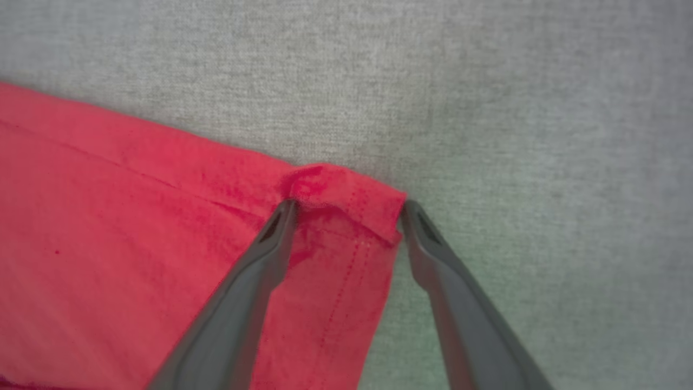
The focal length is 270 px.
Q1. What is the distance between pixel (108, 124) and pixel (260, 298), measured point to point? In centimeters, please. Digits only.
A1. 9.9

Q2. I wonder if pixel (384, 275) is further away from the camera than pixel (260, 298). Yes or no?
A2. yes

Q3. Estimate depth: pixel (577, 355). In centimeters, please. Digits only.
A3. 10.0

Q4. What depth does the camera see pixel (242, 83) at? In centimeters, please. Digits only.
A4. 10.0

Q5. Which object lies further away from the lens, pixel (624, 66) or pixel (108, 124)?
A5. pixel (108, 124)

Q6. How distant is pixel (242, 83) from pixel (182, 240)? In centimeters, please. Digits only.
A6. 6.7

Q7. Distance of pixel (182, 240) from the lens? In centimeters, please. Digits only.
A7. 10.8

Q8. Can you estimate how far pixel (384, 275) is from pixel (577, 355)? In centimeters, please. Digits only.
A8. 8.4

